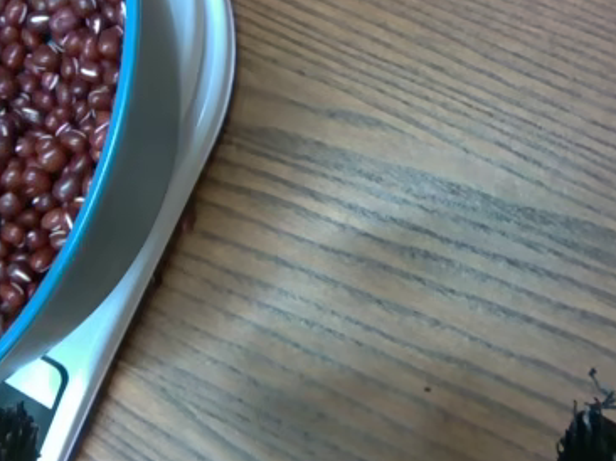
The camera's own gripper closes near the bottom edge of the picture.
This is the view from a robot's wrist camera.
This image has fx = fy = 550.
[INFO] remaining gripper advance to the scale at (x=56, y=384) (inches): 3
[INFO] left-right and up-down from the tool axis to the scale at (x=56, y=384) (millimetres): left: 80; down: 45
